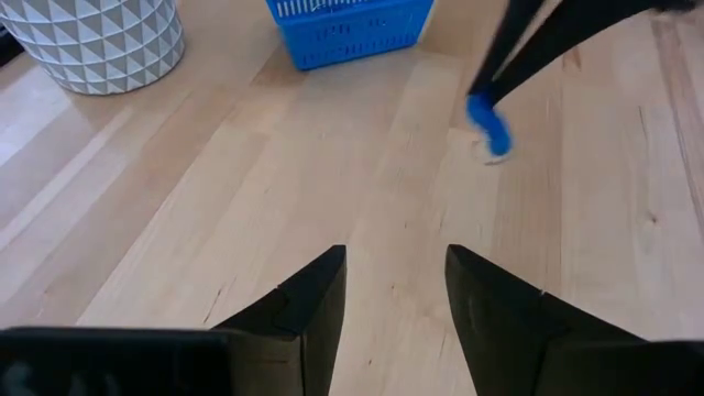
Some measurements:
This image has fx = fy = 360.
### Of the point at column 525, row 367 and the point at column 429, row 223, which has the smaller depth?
point at column 525, row 367

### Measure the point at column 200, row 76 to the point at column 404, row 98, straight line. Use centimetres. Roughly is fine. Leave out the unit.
20

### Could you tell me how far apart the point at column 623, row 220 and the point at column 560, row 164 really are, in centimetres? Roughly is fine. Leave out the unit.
6

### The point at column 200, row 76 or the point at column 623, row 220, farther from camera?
point at column 200, row 76

